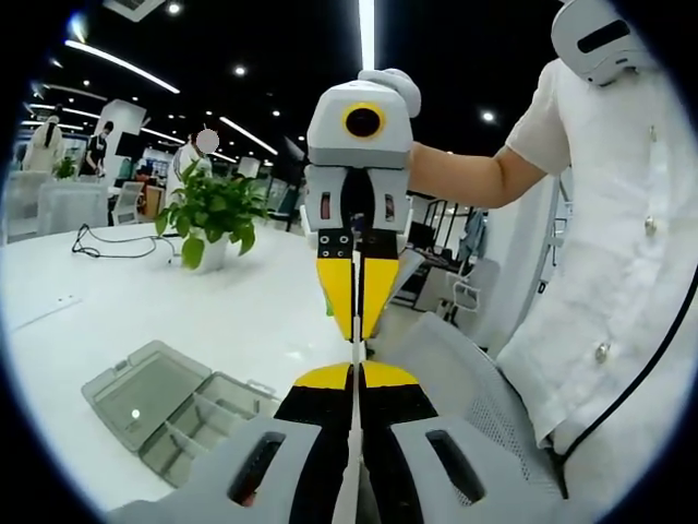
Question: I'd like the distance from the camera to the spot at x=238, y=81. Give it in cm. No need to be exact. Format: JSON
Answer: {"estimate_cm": 264}

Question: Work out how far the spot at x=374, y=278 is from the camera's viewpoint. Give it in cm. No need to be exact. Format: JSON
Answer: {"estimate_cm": 13}

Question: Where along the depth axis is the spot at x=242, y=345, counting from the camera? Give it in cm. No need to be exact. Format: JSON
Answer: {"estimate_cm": 35}

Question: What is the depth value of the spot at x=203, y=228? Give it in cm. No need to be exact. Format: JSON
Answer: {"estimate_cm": 52}

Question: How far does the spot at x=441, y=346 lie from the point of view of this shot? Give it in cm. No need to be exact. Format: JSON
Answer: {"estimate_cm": 28}

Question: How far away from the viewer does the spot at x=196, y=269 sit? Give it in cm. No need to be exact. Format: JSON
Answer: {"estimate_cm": 55}

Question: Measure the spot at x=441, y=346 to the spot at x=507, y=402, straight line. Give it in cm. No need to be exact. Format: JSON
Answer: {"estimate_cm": 14}

